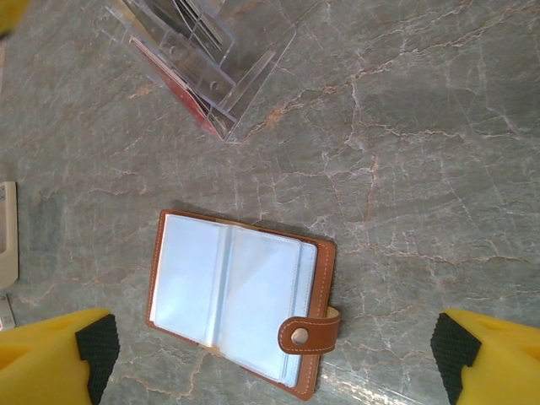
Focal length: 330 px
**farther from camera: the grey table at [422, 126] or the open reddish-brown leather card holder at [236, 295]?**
Between the grey table at [422, 126] and the open reddish-brown leather card holder at [236, 295], the greater distance from the camera belongs to the open reddish-brown leather card holder.

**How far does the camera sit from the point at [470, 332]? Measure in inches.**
The photo places the point at [470, 332] at a depth of 3.0 inches.

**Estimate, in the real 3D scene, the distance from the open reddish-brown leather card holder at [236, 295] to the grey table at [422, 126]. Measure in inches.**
The distance separating the open reddish-brown leather card holder at [236, 295] and the grey table at [422, 126] is roughly 6.6 inches.

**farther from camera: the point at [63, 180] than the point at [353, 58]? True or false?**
true

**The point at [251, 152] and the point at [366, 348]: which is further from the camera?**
Depth comparison of the point at [251, 152] and the point at [366, 348]: the farther is the point at [251, 152].

